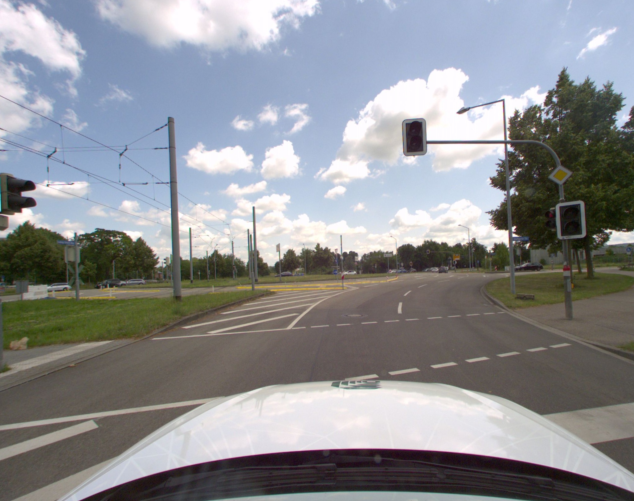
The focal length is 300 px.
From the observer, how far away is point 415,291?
17.7 metres

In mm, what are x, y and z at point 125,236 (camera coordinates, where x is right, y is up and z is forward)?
(-45767, 3084, 79330)

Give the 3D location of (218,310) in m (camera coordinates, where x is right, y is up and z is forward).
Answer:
(-3.50, -2.16, 11.27)

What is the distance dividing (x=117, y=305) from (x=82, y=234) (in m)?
85.0

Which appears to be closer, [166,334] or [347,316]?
[166,334]

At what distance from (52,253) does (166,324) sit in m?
66.1

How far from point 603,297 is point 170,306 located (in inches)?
675

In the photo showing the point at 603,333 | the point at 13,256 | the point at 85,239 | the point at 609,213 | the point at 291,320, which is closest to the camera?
the point at 603,333

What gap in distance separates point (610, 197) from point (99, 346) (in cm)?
1957

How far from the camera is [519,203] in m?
16.7

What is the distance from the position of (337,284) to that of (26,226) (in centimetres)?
6138

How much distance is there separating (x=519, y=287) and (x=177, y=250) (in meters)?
18.8

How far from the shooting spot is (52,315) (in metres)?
12.8

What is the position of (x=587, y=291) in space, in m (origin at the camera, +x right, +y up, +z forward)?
(13.10, -1.91, 12.90)

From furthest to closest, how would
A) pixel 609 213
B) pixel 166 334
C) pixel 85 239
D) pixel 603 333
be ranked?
pixel 85 239 → pixel 609 213 → pixel 166 334 → pixel 603 333

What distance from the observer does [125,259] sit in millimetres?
73083

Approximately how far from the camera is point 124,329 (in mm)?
7839

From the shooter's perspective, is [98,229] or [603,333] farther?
[98,229]

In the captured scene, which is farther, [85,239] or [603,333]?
[85,239]

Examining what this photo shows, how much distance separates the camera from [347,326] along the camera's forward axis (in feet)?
24.9

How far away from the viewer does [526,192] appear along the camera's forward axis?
14559 millimetres

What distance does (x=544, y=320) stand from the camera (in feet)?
24.5

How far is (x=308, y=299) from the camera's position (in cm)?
1479
